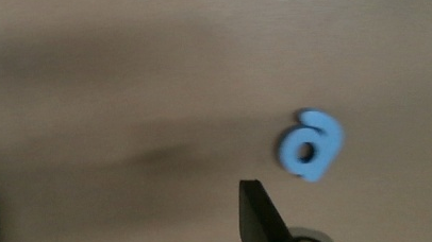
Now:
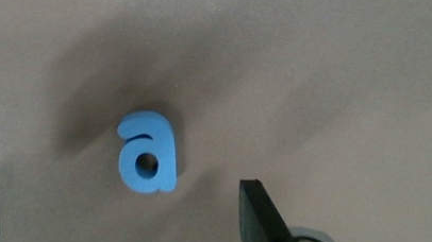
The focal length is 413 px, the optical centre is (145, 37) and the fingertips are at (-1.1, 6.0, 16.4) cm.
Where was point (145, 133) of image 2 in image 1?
[318, 126]
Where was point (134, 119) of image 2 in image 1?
[319, 112]
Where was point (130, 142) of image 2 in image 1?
[302, 129]
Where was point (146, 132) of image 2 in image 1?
[319, 126]
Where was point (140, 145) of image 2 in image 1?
[309, 134]
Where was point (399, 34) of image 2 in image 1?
out of view
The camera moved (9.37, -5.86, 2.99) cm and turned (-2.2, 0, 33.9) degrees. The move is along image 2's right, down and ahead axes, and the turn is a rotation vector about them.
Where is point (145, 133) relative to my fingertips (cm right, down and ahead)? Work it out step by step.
Match in image 1: (318, 126)
Lens distortion: small
Without the rotation = (318, 126) rotated by (2.2, 0, -33.9) degrees = (333, -1)
Shift in x = 333 − 145 = 188 px
Pixels from centre = 333 − 145 = 188 px
Depth = (focal length × move right − pixels from centre × move ahead) / shift = (413 × 9.37 − 188 × 2.99) / 188 = (3869.81 − 562.12) / 188 = 3307.69 / 188 = 17.6 cm
Right of the camera = (x − centre x) × depth / focal length = (145 − 145) × 17.6 / 413 = 0.0 cm
Down from the camera = (y − centre y) × depth / focal length = (133 − 37) × 17.6 / 413 = 4.1 cm
Offset = (right, down, depth) − fingertips = (0.0, 4.1, 17.6) − (-1.1, 6.0, 16.4) = (1.1, -1.9, 1.2) cm
Would the fingertips close on that exact spot? maybe
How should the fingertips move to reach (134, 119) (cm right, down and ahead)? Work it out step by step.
Match in image 1: (319, 112)
Lens distortion: small
Without the rotation = (319, 112) rotated by (2.2, 0, -33.9) degrees = (326, -13)
Shift in x = 326 − 134 = 192 px
Pixels from centre = 326 − 145 = 181 px
Depth = (focal length × move right − pixels from centre × move ahead) / shift = (413 × 9.37 − 181 × 2.99) / 192 = (3869.81 − 541.19) / 192 = 3328.62 / 192 = 17.3 cm
Right of the camera = (x − centre x) × depth / focal length = (134 − 145) × 17.3 / 413 = -0.5 cm
Down from the camera = (y − centre y) × depth / focal length = (119 − 37) × 17.3 / 413 = 3.4 cm
Offset = (right, down, depth) − fingertips = (-0.5, 3.4, 17.3) − (-1.1, 6.0, 16.4) = (0.6, -2.6, 0.9) cm
Would the fingertips close on that exact spot? no
